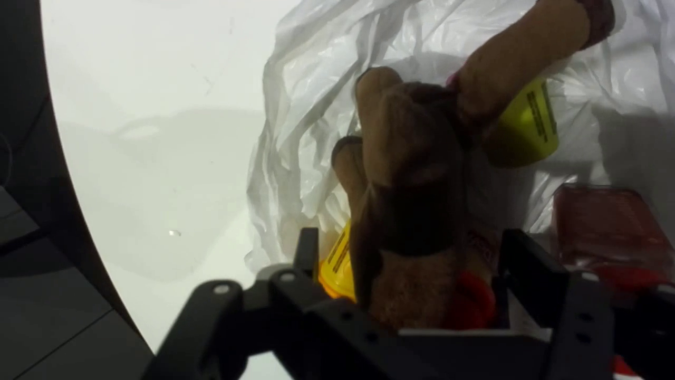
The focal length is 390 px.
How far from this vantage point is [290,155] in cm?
26.1

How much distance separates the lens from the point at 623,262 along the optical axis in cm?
16.6

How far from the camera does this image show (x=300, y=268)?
0.415ft

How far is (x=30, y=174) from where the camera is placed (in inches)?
66.70

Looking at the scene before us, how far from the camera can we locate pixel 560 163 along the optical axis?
0.231 metres

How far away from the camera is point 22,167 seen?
169.5cm

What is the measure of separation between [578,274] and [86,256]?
216.2 cm

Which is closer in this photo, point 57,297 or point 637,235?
point 637,235

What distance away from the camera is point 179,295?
18.46 inches

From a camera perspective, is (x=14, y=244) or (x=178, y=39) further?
(x=14, y=244)

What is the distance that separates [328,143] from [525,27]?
0.138m

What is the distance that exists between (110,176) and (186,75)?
0.177m

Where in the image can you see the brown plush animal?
(411, 164)

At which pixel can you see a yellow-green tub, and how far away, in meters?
[527, 132], 0.219 meters

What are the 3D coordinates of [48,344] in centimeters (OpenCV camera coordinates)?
(-125.2, 65.7, 166.9)

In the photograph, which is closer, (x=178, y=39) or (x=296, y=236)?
(x=296, y=236)

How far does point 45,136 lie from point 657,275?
6.254 feet

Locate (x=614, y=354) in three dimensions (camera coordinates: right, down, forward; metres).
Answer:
(0.058, 0.034, 0.082)

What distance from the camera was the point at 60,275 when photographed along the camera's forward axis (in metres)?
1.928
